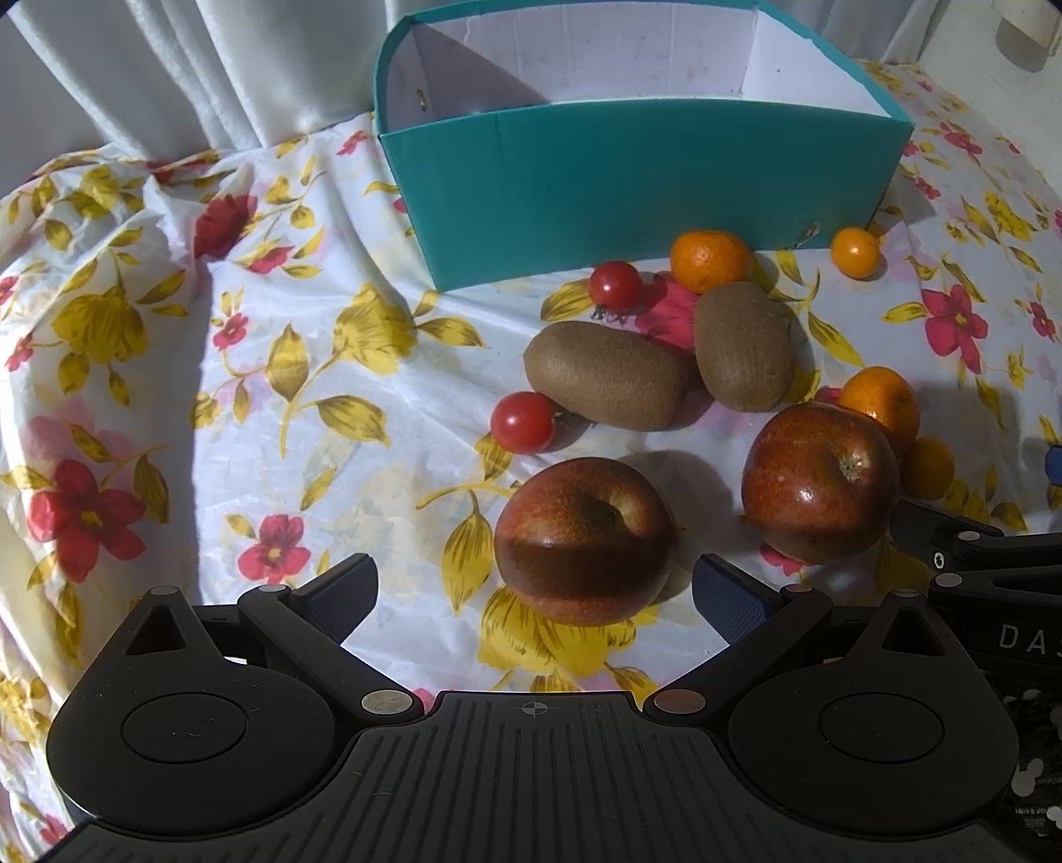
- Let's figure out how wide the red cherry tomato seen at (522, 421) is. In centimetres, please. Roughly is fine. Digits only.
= 3
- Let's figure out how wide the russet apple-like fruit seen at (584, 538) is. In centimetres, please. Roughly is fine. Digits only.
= 6
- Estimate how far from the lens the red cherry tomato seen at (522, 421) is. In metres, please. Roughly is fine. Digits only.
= 0.21
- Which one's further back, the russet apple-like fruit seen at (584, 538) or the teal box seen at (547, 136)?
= teal box
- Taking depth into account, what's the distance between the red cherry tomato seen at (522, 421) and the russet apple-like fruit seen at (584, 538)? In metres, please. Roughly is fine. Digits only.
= 0.07
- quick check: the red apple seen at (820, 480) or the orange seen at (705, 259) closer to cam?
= red apple
